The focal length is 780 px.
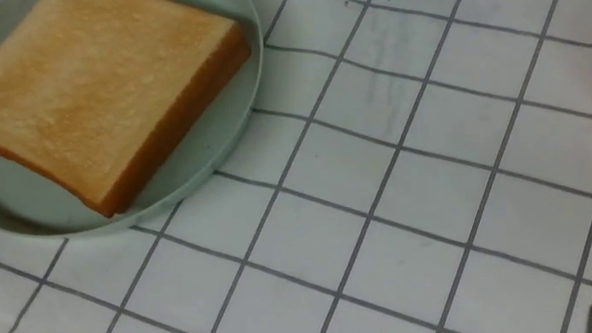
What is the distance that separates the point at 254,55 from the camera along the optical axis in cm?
42.2

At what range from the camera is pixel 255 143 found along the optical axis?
1.307 feet

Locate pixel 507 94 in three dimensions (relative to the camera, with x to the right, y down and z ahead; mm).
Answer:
(103, -35, 375)

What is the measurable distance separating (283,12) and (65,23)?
4.63 inches

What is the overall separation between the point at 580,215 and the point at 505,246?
0.117ft

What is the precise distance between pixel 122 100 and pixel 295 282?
0.125 metres

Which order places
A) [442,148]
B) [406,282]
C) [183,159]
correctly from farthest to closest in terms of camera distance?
[183,159] → [442,148] → [406,282]

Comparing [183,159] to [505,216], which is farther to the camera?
[183,159]

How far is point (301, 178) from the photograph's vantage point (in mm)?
381

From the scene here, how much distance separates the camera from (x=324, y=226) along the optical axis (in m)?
0.365

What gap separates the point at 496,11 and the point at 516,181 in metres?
0.100

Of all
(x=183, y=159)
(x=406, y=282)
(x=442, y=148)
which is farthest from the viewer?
(x=183, y=159)

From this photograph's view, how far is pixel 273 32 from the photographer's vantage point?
1.417 ft

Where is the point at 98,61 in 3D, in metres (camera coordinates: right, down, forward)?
(-0.101, -0.054, 0.407)

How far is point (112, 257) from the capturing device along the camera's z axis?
0.387m

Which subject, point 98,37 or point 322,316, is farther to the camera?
point 98,37

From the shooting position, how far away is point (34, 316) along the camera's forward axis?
381mm

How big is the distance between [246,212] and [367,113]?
79 millimetres

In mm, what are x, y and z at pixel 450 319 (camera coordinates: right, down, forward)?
(66, 66, 329)

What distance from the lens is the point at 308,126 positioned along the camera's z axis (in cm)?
39.4

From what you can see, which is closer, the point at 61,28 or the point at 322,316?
the point at 322,316

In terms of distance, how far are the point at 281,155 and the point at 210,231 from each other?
0.052 m

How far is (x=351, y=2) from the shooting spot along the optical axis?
1.398 feet
